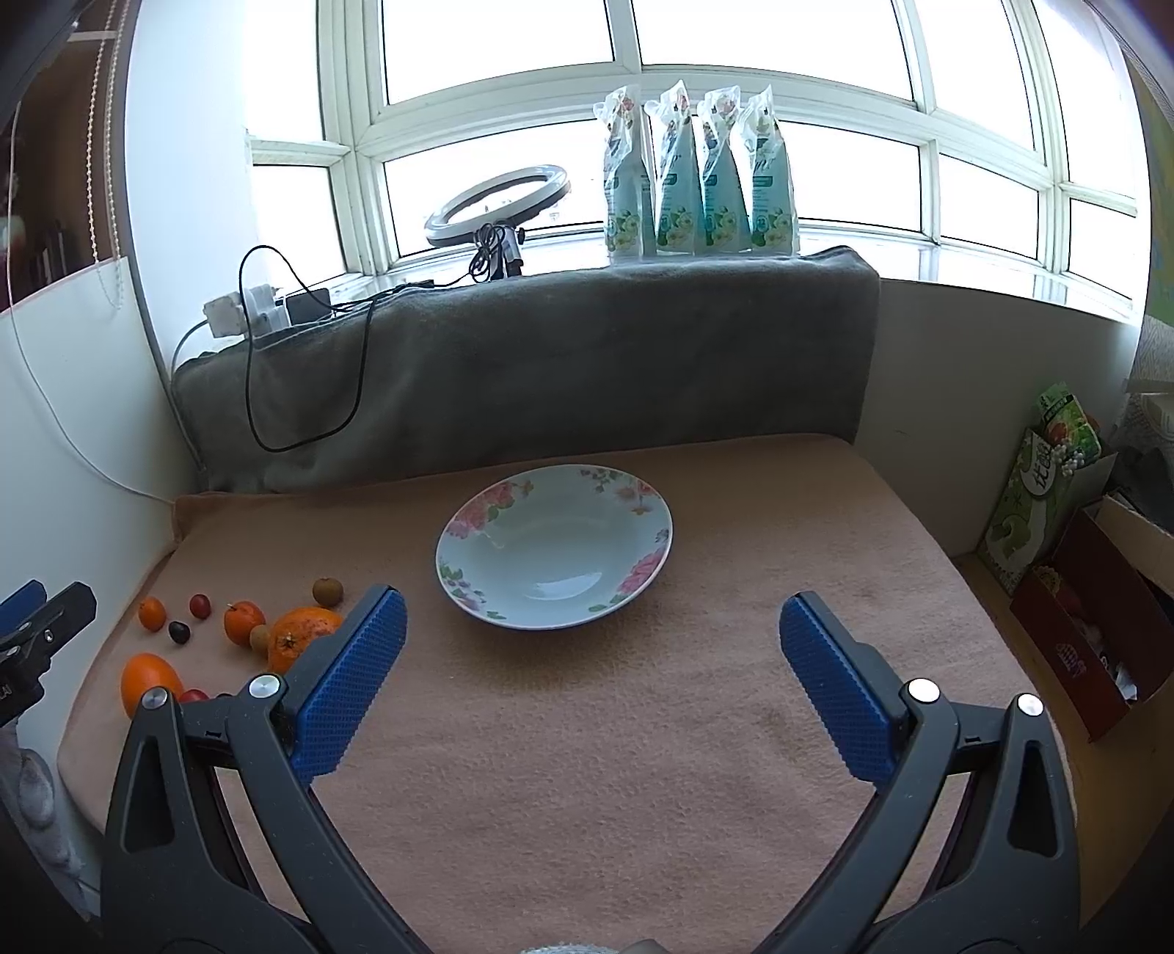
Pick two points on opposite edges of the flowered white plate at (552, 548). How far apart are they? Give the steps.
Physical size ≈ 17.6 cm
Edges: (439, 578), (669, 515)
Size in pixels = √((669 - 439)² + (578 - 515)²) = 238 px
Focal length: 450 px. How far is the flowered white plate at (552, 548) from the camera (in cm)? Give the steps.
Distance = focal length × physical size / size in pixels = 450 × 17.6 / 238 = 33.3 cm
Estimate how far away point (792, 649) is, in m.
0.096
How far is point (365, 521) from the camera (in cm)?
41.8
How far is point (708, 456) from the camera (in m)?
0.431
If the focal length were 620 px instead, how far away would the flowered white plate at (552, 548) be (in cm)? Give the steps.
Distance = focal length × physical size / size in pixels = 620 × 17.6 / 238 = 45.8 cm
